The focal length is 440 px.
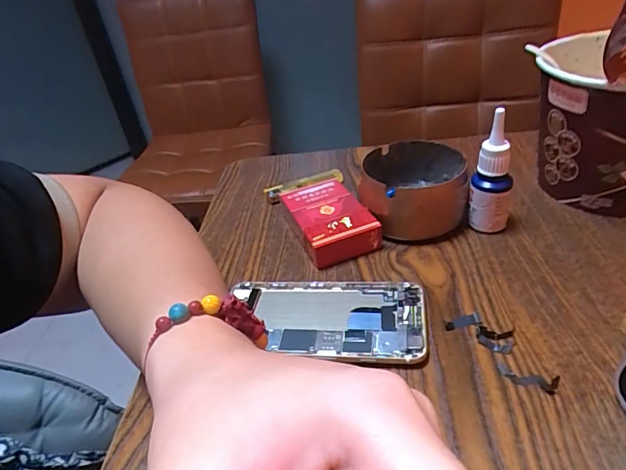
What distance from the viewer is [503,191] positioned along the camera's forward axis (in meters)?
0.332

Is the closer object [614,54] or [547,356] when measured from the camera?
[547,356]

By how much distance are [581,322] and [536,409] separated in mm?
74

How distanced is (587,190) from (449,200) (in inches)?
4.31

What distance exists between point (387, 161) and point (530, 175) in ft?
0.449

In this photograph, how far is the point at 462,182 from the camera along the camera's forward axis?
338 millimetres

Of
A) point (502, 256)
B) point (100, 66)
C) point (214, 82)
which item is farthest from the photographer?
point (100, 66)

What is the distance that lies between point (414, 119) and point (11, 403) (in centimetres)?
88.4

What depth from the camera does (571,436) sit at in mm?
216

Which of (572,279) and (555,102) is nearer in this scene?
(572,279)

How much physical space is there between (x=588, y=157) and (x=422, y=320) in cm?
18.3

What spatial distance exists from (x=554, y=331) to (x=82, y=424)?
51.8 cm

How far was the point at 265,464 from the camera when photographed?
0.111 meters

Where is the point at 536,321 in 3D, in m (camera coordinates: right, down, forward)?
(0.139, 0.054, 0.277)

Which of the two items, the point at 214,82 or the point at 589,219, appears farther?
the point at 214,82

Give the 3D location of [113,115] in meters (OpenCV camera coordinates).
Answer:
(-0.764, -0.458, 1.700)

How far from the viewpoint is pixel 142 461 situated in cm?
23.2

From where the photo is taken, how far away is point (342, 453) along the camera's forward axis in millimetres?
104

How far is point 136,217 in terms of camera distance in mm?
304

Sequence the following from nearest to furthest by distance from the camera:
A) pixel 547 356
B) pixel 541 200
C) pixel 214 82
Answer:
pixel 547 356 → pixel 541 200 → pixel 214 82

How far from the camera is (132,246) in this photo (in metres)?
0.269

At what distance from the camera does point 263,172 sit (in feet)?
1.617

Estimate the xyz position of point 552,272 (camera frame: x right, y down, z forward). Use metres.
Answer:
(0.166, 0.026, 0.308)
